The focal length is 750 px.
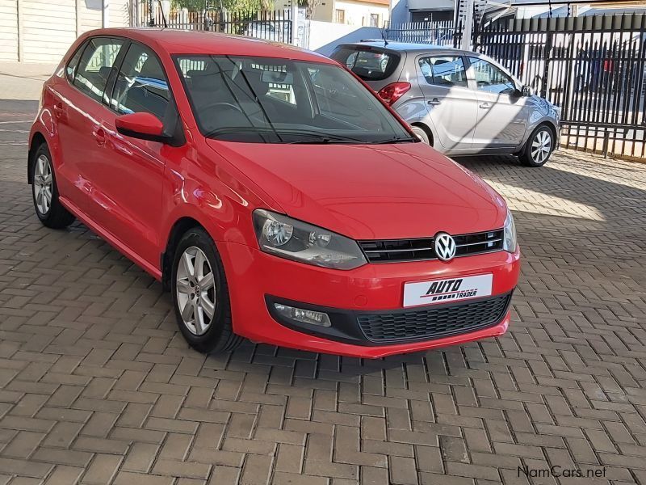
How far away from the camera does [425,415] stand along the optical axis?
360cm

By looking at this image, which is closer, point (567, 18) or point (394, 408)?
point (394, 408)

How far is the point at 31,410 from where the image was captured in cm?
336

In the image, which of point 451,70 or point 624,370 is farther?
point 451,70

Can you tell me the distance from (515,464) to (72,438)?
189 cm

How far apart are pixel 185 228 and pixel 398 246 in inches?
47.8

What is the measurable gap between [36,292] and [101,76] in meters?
1.59

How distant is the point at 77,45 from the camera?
591 cm

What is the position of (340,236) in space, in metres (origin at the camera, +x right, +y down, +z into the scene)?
(0.08, -0.03, 3.46)

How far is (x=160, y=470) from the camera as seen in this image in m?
2.98

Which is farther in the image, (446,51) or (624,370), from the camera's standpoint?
(446,51)

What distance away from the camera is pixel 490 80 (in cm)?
1049

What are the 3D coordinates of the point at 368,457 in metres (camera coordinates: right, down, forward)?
(0.19, 0.91, 3.20)

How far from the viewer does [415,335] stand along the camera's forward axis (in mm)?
3658

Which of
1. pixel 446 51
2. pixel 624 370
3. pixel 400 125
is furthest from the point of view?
pixel 446 51

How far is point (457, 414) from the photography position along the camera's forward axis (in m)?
3.62

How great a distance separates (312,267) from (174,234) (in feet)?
3.37

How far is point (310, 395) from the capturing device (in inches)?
146

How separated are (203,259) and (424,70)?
6.58 metres

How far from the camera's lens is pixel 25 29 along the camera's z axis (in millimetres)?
26703

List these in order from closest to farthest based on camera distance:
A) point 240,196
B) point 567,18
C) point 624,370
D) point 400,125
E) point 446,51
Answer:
point 240,196
point 624,370
point 400,125
point 446,51
point 567,18

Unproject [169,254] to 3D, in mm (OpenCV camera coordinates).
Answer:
(-854, 65, 4180)

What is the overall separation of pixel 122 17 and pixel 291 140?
27807 millimetres
